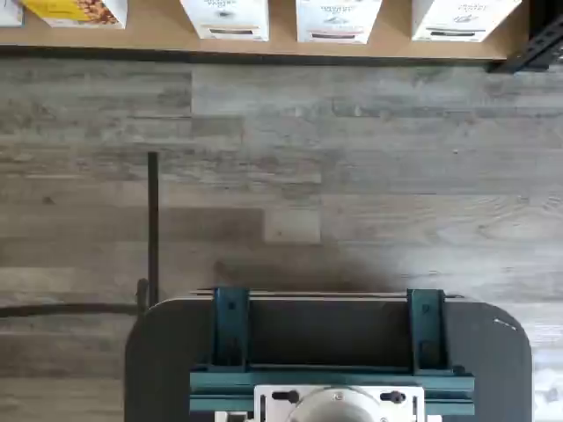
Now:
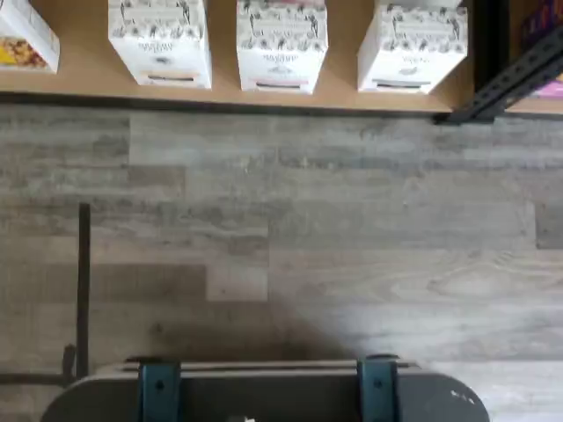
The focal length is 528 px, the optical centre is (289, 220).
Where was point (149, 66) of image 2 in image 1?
[211, 20]
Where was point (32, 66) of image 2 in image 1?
[104, 23]
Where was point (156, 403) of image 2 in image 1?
[229, 320]
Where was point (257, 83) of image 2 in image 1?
[313, 35]
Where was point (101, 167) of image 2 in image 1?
[167, 118]
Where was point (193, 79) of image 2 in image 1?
[251, 32]
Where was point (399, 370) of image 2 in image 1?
[446, 299]
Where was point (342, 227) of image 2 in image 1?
[393, 174]
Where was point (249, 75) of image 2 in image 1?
[305, 26]
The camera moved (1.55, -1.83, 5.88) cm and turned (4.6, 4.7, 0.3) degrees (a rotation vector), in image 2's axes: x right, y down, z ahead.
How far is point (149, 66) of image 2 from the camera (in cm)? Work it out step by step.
In image 1: (211, 20)
Lens distortion: small
Without the rotation = (211, 20) rotated by (-4.6, -4.7, -0.3) degrees = (168, 65)
Disparity in x = 168 − 149 = 19 px
Pixels from centre = 168 − 289 = -121 px
Depth = (focal length × move right − pixels from centre × move ahead) / disparity = (528 × 1.55 − (-121) × 5.88) / 19 = (818.4 − (-711.48)) / 19 = 1529.88 / 19 = 80.5 cm
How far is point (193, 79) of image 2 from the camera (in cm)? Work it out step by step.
In image 1: (251, 32)
Lens distortion: small
Without the rotation = (251, 32) rotated by (-4.6, -4.7, -0.3) degrees = (208, 77)
Disparity in x = 208 − 193 = 15 px
Pixels from centre = 208 − 289 = -81 px
Depth = (focal length × move right − pixels from centre × move ahead) / disparity = (528 × 1.55 − (-81) × 5.88) / 15 = (818.4 − (-476.28)) / 15 = 1294.68 / 15 = 86.3 cm
